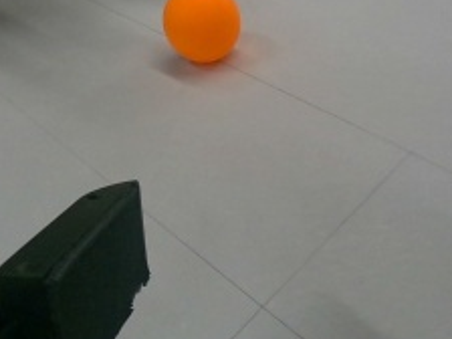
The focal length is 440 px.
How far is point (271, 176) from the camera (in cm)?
18.0
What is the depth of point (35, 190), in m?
0.179
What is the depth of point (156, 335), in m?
0.136
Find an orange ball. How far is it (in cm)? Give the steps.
Pixel: (200, 11)
Edges: (164, 21), (239, 21)
Size in pixels = 239 - 164 = 75 px
Actual size ≈ 3.7 cm
Distance = focal length × actual size / size in pixels = 440 × 3.7 / 75 = 21.7 cm
